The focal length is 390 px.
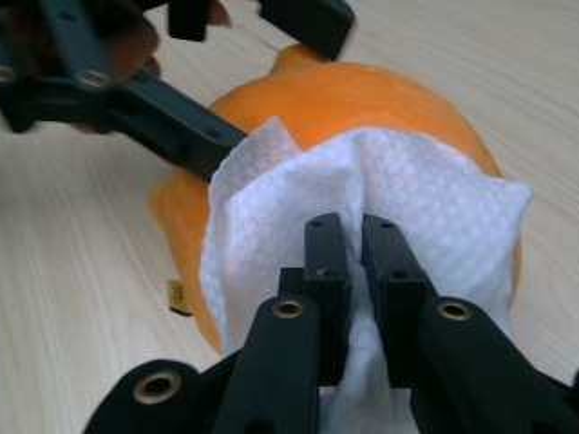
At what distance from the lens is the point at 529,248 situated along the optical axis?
19.4 cm

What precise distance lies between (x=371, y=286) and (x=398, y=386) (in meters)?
0.020

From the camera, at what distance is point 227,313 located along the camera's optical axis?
0.103 meters

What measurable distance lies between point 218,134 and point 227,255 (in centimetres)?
3.2

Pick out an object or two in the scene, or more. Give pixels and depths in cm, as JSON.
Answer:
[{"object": "white wipe", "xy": [433, 208], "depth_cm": 11.1}]

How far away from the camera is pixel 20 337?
20.3 cm

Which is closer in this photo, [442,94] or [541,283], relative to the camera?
[541,283]

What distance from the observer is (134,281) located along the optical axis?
0.705 ft

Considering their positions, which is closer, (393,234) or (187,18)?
(393,234)

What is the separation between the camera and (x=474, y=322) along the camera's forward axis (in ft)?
0.209

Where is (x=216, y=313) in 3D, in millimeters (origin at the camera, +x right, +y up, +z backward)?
(-19, -26, -106)

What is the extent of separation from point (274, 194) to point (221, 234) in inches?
0.69

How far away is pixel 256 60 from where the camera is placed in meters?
0.350

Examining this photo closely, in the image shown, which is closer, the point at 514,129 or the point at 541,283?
the point at 541,283

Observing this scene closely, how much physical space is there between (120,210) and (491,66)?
0.962 ft

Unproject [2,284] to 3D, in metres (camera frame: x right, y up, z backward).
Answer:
(-0.160, -0.038, -0.226)

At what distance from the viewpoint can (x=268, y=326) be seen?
65 mm

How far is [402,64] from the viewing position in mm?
318
